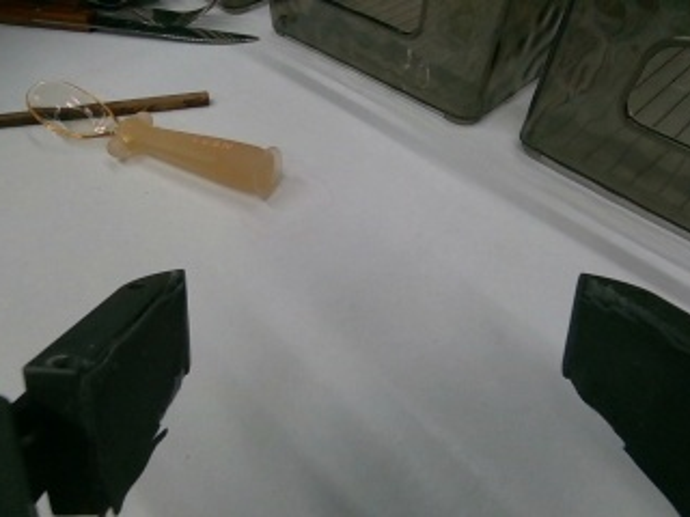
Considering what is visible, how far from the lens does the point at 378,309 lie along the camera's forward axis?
15.9 cm

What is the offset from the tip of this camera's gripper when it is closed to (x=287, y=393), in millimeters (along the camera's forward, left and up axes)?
(27, 22, -34)

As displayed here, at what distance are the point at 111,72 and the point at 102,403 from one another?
0.837 ft

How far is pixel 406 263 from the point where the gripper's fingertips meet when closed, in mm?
61

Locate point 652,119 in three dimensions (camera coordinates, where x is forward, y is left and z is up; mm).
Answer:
(222, -143, 65)

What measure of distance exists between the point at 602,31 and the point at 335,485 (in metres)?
0.17

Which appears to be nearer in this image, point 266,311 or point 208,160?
point 266,311

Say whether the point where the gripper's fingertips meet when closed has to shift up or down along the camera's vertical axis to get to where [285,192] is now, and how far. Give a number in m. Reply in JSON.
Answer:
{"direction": "up", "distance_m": 0.034}

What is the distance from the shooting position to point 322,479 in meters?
0.12

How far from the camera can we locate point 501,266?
17.0 centimetres

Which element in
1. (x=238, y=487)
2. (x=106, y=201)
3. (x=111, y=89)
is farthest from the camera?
(x=111, y=89)

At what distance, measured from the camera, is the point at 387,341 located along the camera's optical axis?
0.495 feet

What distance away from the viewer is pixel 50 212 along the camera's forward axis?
0.618ft

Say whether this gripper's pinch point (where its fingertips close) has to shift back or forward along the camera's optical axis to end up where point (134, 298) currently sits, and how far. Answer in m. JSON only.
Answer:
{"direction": "back", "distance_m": 0.036}

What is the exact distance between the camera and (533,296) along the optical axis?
0.16m

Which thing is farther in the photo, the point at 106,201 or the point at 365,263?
the point at 106,201

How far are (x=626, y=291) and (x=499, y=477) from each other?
2.65 inches

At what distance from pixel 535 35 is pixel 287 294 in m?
0.17

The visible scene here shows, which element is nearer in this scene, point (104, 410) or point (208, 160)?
point (104, 410)

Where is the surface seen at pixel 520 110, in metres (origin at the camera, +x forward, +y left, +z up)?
(0.231, -0.085, 0.072)

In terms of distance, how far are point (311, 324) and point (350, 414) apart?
1.29 inches

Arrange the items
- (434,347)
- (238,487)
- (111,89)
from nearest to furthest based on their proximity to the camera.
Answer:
(238,487), (434,347), (111,89)

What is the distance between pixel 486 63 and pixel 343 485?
0.576 ft

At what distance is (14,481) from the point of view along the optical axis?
1.81 inches

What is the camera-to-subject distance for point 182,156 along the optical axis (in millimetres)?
198

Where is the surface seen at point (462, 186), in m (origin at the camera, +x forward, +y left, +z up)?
(0.197, -0.049, 0.030)

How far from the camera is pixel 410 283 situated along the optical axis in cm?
16.5
